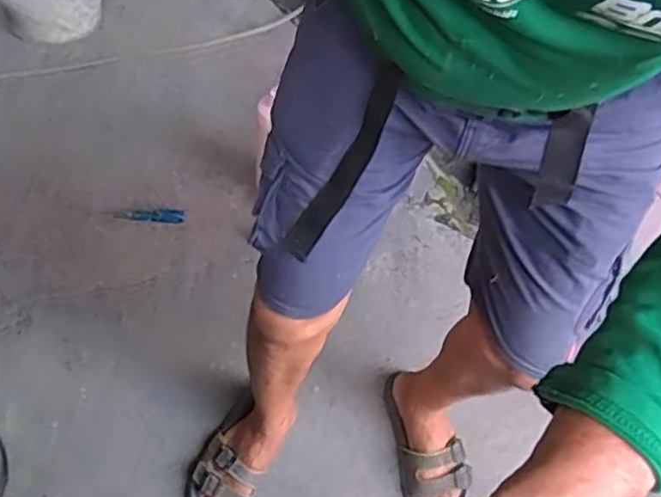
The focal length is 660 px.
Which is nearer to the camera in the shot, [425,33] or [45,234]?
[425,33]

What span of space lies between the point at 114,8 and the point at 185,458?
1254 mm

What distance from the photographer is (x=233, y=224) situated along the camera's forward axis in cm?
131.0

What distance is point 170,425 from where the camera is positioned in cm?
111.3

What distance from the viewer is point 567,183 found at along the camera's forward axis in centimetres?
60.3

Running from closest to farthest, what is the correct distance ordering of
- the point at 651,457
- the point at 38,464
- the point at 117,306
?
the point at 651,457 < the point at 38,464 < the point at 117,306

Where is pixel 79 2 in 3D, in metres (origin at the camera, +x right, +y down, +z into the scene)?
(-0.632, -0.614, 1.579)

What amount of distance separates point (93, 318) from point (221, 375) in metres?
0.258

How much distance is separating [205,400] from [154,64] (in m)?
0.883

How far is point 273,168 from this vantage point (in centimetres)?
66.3

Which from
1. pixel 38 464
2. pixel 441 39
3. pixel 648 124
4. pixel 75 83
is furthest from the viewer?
pixel 75 83

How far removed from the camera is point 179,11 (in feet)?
5.671

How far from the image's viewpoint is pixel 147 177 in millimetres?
1362

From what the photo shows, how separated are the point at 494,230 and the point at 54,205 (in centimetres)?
96.0

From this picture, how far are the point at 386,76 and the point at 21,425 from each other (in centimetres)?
87.6

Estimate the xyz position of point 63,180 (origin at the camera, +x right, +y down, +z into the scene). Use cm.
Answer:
(-58.5, -14.9, 136.4)

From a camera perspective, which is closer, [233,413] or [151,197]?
[233,413]

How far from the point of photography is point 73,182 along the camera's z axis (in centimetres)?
135.9

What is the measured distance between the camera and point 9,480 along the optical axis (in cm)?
101.1

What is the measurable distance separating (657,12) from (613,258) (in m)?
0.420

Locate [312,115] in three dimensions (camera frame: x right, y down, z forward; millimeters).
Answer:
(-22, -127, 632)

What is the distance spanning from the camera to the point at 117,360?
113.5 cm

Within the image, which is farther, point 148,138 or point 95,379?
point 148,138
